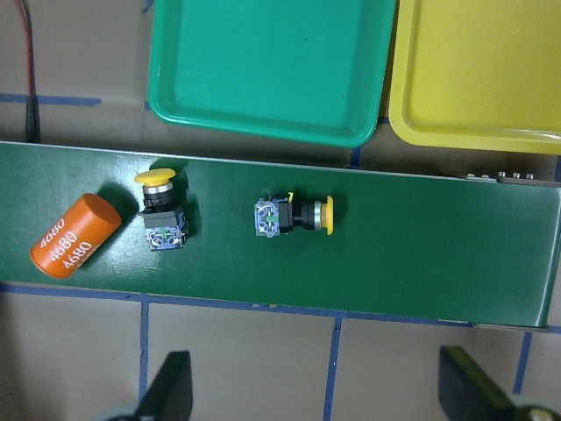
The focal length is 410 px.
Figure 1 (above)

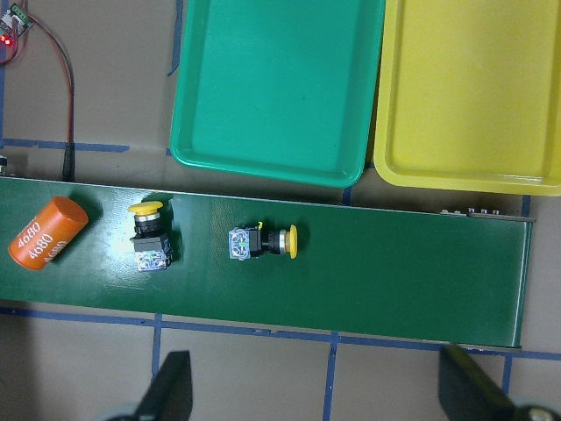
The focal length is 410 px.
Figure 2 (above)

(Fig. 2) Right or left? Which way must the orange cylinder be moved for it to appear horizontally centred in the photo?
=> Right
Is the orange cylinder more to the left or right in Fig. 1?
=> Left
